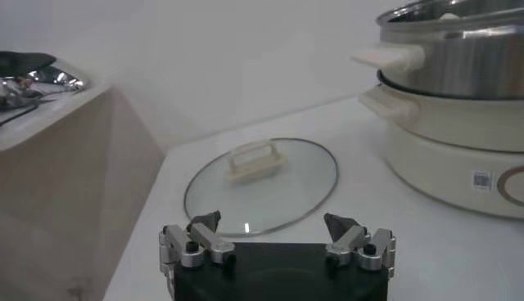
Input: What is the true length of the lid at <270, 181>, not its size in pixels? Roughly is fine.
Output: 27 centimetres.
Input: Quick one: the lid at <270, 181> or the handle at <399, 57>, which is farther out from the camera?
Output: I'd go with the lid.
